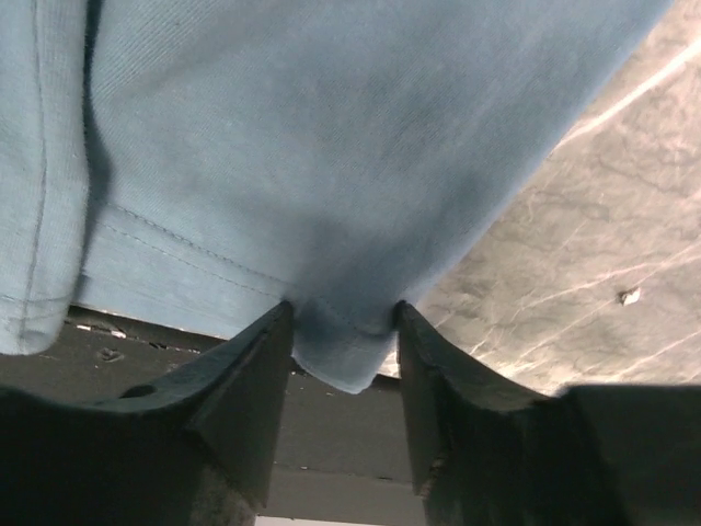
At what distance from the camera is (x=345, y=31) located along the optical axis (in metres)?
0.100

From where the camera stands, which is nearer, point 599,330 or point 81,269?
point 81,269

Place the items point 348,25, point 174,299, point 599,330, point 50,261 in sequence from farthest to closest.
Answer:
point 599,330
point 174,299
point 50,261
point 348,25

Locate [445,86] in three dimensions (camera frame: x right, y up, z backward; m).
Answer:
(0.022, 0.044, -0.108)

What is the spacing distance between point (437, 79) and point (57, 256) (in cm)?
11.4

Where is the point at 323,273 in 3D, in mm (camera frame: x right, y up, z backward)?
(-12, -4, -141)

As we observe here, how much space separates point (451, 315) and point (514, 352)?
0.130 ft

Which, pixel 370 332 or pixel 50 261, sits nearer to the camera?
pixel 50 261

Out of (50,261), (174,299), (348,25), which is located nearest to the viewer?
(348,25)

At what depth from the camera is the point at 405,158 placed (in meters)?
0.119

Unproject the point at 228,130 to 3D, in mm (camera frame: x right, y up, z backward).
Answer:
(-34, 34, -111)

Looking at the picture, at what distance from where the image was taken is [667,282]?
0.551 ft

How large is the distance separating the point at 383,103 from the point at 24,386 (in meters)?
0.167

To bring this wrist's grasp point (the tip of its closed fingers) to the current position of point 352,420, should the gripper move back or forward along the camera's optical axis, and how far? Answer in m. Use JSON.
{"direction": "forward", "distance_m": 0.048}

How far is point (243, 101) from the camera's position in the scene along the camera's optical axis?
0.352 ft

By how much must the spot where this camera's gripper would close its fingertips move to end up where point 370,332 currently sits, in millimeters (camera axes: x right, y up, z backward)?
(9, -6, 0)

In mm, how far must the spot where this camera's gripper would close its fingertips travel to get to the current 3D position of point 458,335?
53

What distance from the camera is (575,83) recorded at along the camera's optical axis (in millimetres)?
111

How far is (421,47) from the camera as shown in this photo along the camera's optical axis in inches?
4.04

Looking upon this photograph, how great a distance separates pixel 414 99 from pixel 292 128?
3.2 cm

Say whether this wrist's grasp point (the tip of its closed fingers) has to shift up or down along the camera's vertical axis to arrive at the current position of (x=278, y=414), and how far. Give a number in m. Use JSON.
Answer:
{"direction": "down", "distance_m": 0.024}

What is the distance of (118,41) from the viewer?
0.093 meters

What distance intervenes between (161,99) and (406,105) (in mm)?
61

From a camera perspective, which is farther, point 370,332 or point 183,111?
point 370,332

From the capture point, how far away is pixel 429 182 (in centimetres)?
12.3

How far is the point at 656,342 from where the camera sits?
0.190 meters
